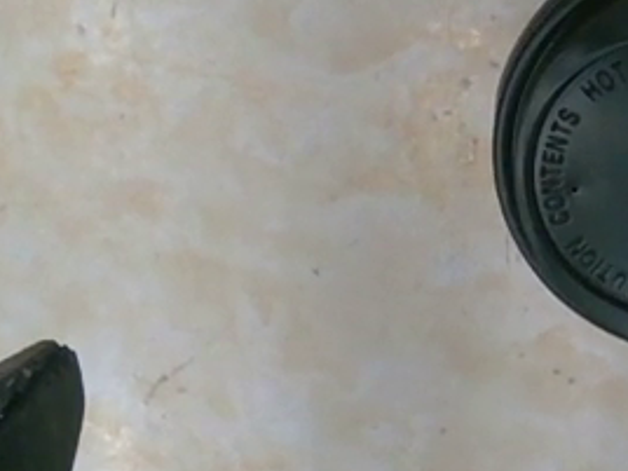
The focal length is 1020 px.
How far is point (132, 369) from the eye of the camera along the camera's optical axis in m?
0.387

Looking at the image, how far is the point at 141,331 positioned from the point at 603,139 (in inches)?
8.98

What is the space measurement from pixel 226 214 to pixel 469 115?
0.301 ft

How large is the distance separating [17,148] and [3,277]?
0.054m

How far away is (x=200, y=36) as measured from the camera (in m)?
0.320

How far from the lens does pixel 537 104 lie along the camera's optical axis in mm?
192

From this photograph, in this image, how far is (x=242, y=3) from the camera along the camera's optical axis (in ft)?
1.018

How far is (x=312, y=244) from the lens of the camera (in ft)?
1.108

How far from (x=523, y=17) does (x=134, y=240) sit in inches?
6.20

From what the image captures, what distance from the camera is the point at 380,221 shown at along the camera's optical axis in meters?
0.325

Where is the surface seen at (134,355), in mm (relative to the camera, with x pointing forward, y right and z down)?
(383, -65, 44)

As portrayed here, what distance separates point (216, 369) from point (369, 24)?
5.62 inches

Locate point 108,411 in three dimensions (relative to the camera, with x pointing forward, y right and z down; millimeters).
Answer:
(399, -77, 67)

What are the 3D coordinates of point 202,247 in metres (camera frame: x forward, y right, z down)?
(0.353, -0.037, 0.004)

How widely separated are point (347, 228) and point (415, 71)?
0.192ft

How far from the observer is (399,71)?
0.303 metres

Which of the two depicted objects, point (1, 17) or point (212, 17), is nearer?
point (212, 17)

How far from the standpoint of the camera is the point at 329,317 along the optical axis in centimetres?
34.8

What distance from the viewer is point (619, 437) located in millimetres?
331
